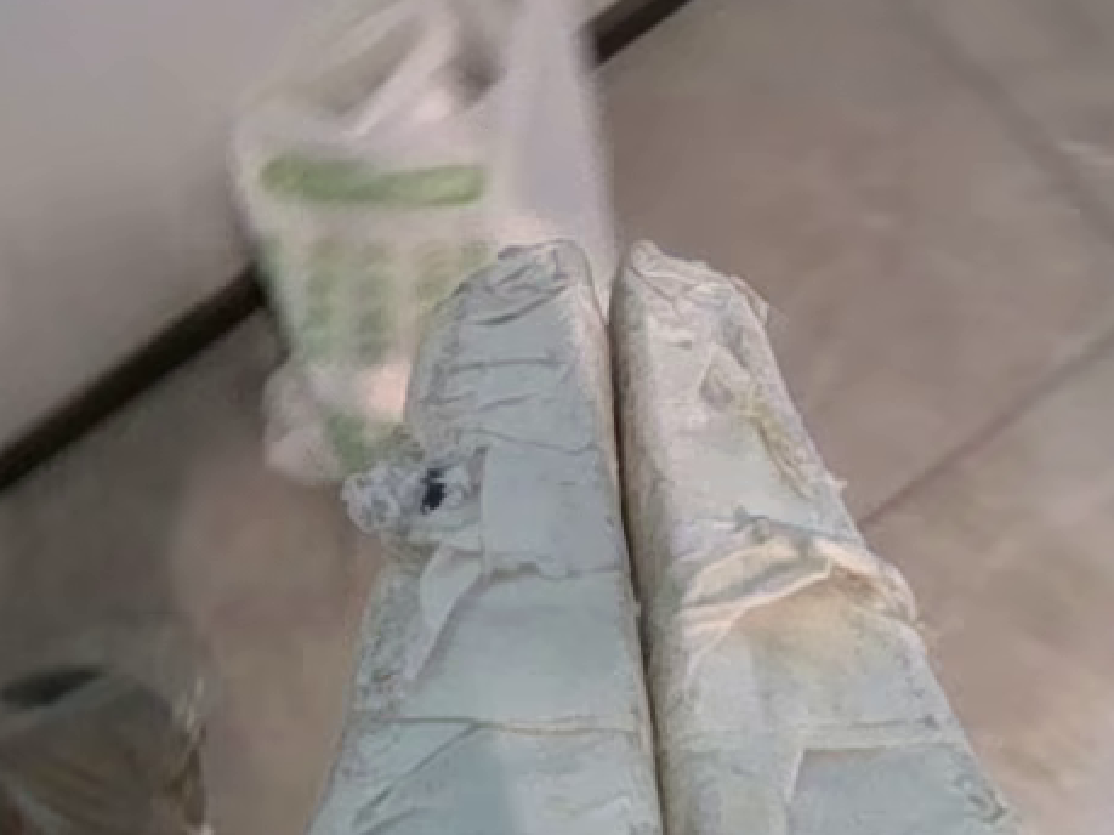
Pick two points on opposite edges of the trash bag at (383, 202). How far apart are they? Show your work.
Actual size ≈ 21.5 cm
Edges: (240, 224), (610, 169)
Size in the image = √((610 - 240)² + (224 - 169)²) = 374 px
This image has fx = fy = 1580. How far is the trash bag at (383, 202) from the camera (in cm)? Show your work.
Distance = focal length × actual size / size in the image = 1580 × 21.5 / 374 = 90.8 cm
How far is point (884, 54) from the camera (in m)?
1.096
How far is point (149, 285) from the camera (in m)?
0.987
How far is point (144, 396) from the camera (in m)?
1.090
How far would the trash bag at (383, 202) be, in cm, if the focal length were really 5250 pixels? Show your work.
Distance = focal length × actual size / size in the image = 5250 × 21.5 / 374 = 301.8 cm
